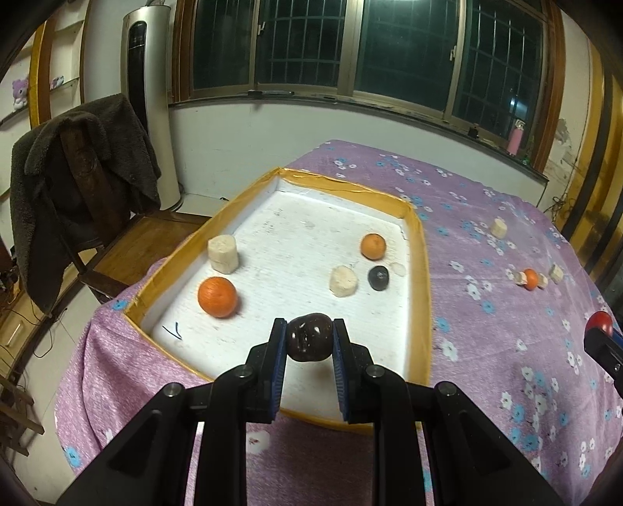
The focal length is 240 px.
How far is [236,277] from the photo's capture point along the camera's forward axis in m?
0.232

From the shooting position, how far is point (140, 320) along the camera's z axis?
155mm

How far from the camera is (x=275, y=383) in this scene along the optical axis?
8.1 centimetres

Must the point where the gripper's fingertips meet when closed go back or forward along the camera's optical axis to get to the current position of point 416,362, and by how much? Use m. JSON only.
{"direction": "forward", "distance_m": 0.034}

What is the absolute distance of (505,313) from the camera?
229mm

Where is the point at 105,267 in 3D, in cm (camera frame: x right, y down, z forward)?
(-66.1, 1.4, 57.3)

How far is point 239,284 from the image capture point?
0.743 ft

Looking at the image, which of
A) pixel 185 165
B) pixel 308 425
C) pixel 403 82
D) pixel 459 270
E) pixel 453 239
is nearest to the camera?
pixel 308 425

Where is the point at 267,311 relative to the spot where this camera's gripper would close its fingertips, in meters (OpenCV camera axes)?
(-0.037, 0.009, 0.077)

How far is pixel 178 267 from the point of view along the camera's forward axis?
0.197 m

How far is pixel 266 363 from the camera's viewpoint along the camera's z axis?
8.7 cm

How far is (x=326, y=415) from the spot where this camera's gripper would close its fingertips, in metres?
0.078

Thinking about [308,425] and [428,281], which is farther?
[428,281]

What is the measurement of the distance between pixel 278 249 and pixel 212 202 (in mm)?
1774

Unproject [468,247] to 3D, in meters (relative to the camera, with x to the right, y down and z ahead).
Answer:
(0.260, -0.026, 0.329)

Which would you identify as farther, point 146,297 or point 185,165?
point 185,165

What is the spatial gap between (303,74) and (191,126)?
90.1cm

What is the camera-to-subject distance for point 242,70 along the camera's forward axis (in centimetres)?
121.1

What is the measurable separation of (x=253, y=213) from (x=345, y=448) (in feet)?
0.946

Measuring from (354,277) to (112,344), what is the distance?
9.30 inches

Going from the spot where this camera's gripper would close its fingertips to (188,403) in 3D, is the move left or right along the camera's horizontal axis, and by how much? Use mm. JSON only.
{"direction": "left", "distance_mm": 43}

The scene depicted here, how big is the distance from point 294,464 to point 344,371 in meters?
0.102

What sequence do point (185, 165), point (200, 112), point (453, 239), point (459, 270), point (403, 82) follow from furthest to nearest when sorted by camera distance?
point (185, 165) > point (200, 112) > point (403, 82) > point (453, 239) > point (459, 270)

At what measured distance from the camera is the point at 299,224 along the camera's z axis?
312 millimetres

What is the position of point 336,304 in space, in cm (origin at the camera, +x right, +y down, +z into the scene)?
(2.6, 3.9, 22.5)

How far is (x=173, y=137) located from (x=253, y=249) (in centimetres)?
194.2

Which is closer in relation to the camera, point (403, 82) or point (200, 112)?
point (403, 82)
